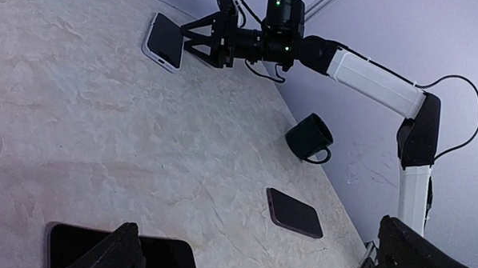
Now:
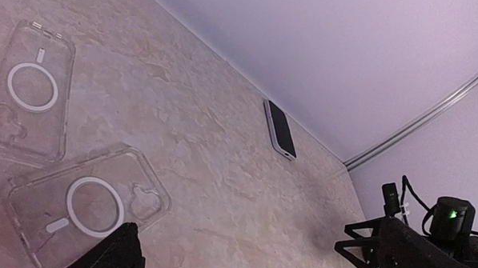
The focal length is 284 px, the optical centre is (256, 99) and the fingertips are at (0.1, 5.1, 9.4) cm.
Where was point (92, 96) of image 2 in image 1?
out of view
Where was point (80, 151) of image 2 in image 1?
out of view
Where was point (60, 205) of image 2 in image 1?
out of view
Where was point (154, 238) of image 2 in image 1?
out of view
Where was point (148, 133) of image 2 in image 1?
out of view
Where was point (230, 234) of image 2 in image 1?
[93, 159]
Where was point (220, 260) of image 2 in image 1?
[83, 195]
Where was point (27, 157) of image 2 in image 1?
out of view
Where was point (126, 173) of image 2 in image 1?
out of view
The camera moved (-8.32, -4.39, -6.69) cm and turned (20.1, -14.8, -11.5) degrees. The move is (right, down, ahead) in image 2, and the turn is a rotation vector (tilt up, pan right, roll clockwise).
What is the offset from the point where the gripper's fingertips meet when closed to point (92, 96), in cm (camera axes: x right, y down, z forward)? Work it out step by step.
Same point in image 1: out of view, so can't triangulate
Estimated depth ≈ 26.7 cm
Right of the camera ≈ -17.4 cm
Down from the camera ≈ -0.4 cm
Offset = (right, down, depth) - fingertips = (-17.4, -0.4, 26.7) - (0.1, 5.1, 9.4) = (-17.5, -5.5, 17.3) cm
Between the fingers? no
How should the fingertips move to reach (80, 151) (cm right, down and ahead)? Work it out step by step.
Same point in image 1: out of view, so can't triangulate
Estimated depth ≈ 22.0 cm
Right of the camera ≈ -16.0 cm
Down from the camera ≈ 4.7 cm
Offset = (right, down, depth) - fingertips = (-16.0, 4.7, 22.0) - (0.1, 5.1, 9.4) = (-16.1, -0.4, 12.6) cm
Between the fingers? no
